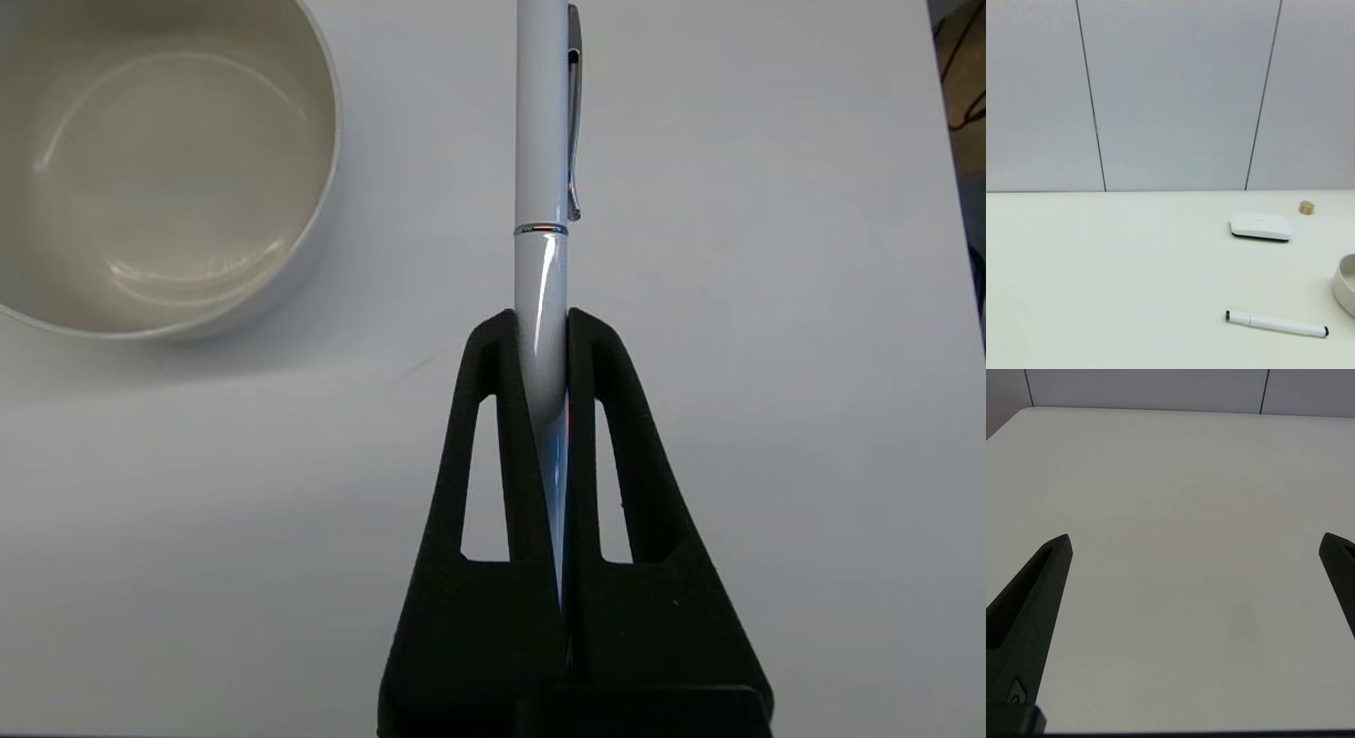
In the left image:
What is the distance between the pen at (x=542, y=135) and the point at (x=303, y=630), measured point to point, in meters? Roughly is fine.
0.18 m
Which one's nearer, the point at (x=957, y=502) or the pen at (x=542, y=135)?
the pen at (x=542, y=135)
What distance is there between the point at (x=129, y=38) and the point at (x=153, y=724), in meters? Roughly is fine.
0.22 m
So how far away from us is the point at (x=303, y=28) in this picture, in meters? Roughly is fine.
0.21 m
